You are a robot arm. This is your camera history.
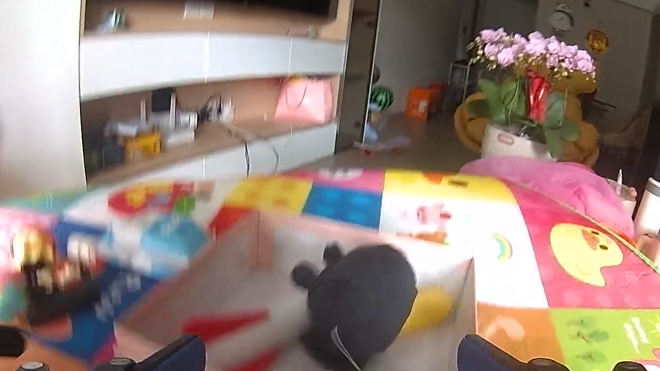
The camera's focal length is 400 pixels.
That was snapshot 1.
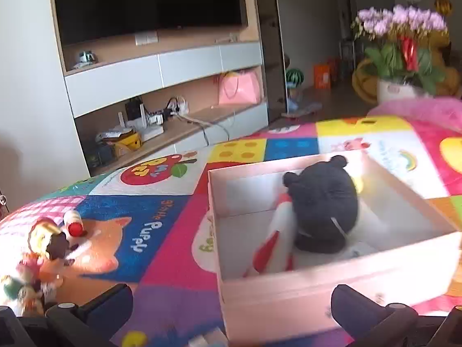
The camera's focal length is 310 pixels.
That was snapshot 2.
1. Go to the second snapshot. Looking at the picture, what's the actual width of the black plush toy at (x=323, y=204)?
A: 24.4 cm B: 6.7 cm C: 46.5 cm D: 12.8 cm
B
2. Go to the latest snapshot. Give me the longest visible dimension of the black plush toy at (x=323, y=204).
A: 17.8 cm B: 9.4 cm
B
